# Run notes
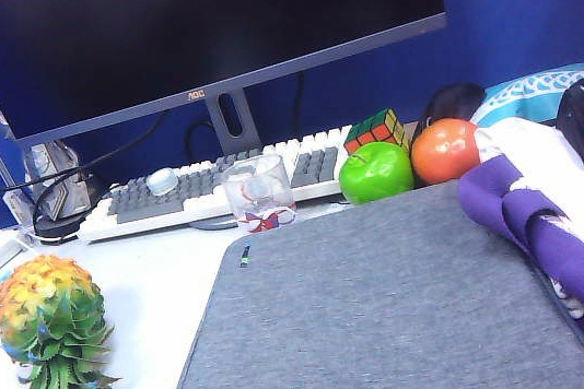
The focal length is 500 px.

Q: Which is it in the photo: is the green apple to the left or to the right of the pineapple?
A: right
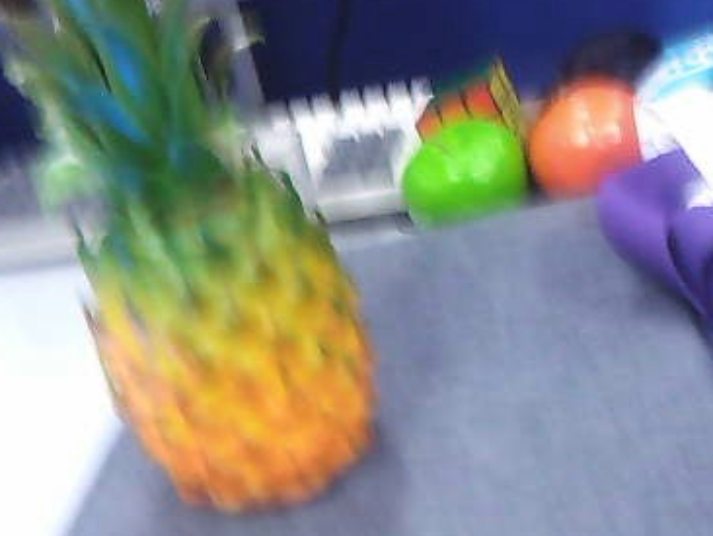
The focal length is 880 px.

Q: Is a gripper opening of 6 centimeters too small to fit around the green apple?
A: yes
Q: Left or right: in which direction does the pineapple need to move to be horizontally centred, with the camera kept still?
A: right
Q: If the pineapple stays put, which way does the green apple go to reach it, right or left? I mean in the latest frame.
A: left
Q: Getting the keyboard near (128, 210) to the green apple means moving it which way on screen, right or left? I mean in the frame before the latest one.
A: right
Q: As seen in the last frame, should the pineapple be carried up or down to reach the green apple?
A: up
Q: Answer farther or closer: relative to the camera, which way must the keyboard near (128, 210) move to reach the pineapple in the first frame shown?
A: closer
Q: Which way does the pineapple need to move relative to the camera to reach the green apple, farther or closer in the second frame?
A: farther
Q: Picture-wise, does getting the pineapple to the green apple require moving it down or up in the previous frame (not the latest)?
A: up
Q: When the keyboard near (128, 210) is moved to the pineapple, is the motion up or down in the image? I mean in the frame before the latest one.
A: down
